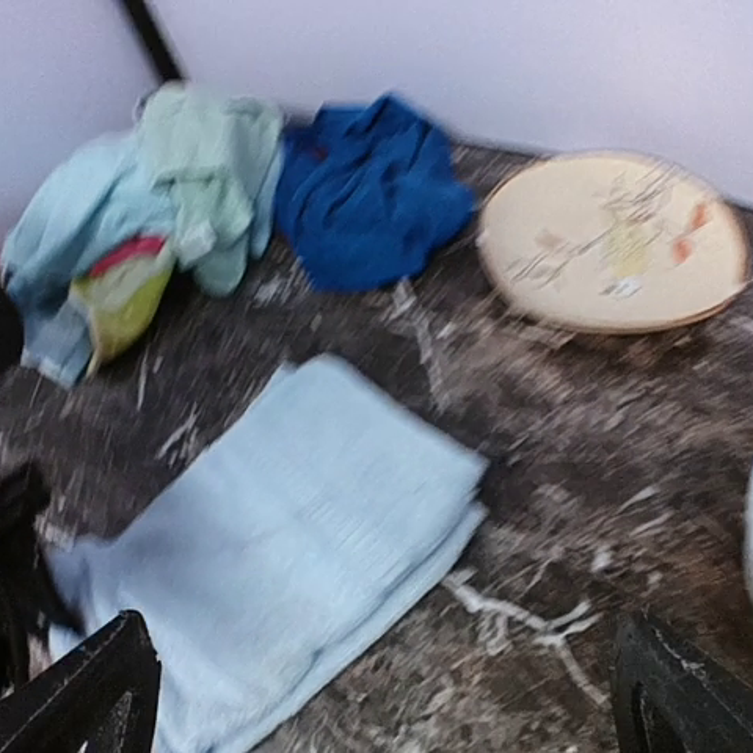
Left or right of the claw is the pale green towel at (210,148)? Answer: left
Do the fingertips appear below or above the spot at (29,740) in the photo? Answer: above
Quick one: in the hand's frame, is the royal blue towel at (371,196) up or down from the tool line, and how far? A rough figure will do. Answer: up: 40 mm
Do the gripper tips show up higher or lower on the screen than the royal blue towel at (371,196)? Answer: lower
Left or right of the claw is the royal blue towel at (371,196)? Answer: left
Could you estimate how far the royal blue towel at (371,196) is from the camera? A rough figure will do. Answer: 405 mm
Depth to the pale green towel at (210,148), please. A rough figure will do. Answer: 418 mm
